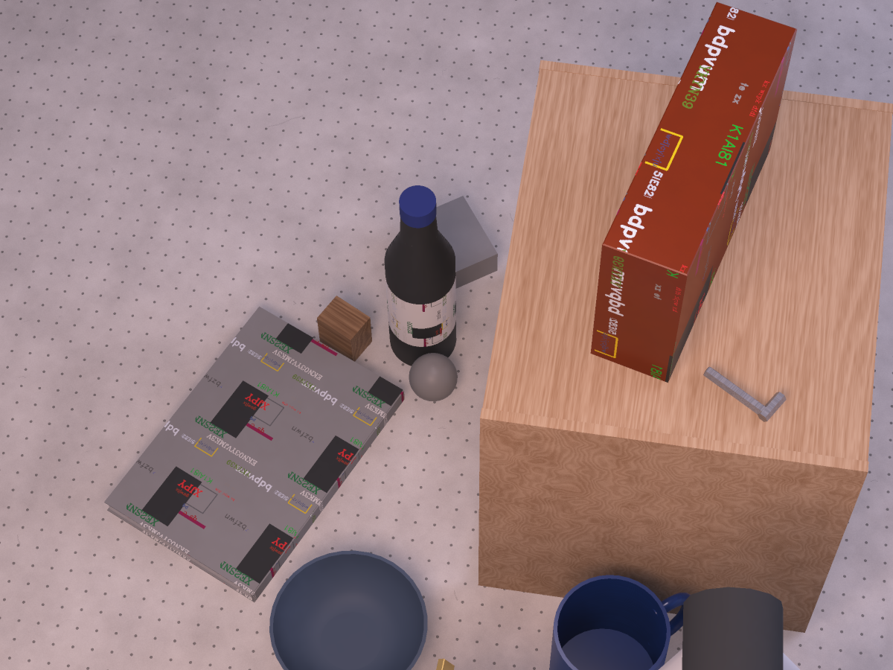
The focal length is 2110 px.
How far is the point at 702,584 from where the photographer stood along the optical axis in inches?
67.18

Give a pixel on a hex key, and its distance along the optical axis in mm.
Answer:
(745, 397), 1503 mm

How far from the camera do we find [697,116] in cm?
144.3

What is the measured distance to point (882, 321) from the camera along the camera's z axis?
190.3cm

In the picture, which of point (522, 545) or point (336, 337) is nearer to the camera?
point (522, 545)

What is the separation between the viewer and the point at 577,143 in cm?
161.8

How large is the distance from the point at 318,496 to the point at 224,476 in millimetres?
84

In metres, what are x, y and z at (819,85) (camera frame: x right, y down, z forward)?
(0.359, -0.240, 2.027)

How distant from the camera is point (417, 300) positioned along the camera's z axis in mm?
1777

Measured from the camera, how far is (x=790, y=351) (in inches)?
60.22

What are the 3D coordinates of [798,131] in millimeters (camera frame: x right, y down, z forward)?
(271, -156, 1621)

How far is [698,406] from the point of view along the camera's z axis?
1.509 m

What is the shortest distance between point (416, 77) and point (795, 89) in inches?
14.36

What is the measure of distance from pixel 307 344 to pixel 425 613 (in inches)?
11.28

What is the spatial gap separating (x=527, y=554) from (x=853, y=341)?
0.337 m

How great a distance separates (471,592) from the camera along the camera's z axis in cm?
178.1

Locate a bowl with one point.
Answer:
(348, 616)

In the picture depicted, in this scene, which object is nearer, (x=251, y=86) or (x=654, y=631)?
(x=654, y=631)

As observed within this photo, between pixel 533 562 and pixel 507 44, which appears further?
pixel 507 44
